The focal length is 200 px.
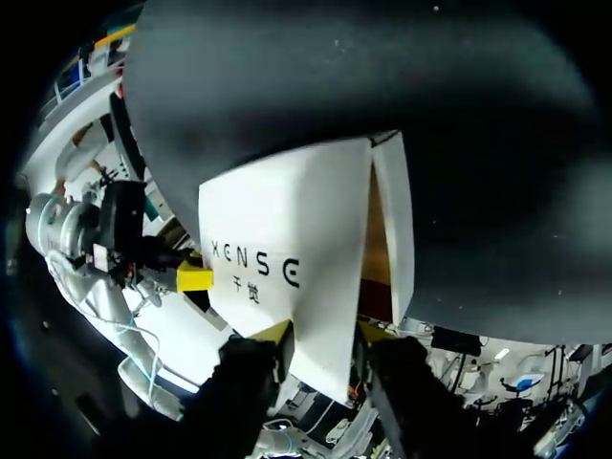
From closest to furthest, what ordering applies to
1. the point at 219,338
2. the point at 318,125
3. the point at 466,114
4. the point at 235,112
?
the point at 466,114
the point at 318,125
the point at 235,112
the point at 219,338

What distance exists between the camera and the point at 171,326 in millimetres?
2353

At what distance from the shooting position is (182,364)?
7.581 ft

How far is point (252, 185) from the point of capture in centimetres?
11.1

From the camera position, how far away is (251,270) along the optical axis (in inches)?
5.12

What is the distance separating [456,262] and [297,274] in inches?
4.50

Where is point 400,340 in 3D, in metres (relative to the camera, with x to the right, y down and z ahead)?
(0.036, 0.043, 0.078)

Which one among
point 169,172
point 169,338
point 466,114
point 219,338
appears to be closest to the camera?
point 466,114

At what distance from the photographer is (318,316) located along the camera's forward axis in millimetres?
99

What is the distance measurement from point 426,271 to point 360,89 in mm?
140

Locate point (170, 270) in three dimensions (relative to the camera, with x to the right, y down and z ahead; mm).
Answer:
(-138, 23, 147)

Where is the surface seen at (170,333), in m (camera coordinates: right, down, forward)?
(-2.382, 1.409, 2.309)

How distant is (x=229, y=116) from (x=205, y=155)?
0.091 meters

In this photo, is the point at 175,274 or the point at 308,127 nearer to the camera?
the point at 308,127

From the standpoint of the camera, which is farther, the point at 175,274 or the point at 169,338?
the point at 169,338

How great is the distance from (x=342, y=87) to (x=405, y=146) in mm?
50

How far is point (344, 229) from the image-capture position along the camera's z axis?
0.081 meters

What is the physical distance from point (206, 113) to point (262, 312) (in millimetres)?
208

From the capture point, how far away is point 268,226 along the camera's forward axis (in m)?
0.110

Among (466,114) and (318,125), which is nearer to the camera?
(466,114)

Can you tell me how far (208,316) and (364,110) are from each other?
145.91 inches

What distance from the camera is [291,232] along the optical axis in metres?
0.099

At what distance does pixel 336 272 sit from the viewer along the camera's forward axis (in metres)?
0.088
